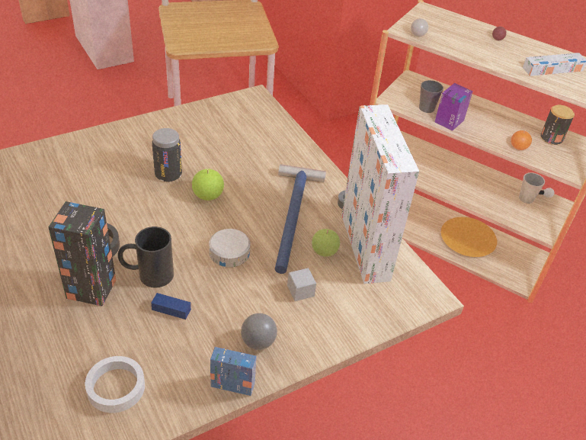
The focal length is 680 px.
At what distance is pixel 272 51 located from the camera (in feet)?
8.83

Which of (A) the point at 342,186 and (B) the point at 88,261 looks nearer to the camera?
(B) the point at 88,261

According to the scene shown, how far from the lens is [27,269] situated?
4.480 ft

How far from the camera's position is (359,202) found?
1.39 meters

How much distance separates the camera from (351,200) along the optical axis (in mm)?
1446

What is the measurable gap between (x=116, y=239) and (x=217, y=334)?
0.31 metres

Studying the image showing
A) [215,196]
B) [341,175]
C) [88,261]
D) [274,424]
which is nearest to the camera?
[88,261]

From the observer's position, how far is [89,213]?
1215 millimetres

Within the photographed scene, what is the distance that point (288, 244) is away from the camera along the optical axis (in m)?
1.43

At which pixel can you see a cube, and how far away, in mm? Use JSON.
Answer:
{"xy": [301, 284], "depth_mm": 1331}

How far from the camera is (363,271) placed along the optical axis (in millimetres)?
1392

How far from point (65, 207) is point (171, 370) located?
34.5 centimetres

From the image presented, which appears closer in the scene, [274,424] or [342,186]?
[342,186]

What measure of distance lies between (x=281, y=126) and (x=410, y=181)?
2.050 feet

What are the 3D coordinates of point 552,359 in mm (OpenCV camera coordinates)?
(863, 463, 2267)

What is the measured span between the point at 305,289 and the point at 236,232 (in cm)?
20.1

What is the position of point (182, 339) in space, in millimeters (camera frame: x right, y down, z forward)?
(-205, 222, 1270)

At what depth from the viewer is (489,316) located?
2.38 m

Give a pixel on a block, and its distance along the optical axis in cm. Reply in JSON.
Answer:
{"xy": [171, 306], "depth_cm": 129.7}

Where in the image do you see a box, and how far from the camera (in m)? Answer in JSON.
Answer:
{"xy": [378, 192], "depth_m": 1.257}
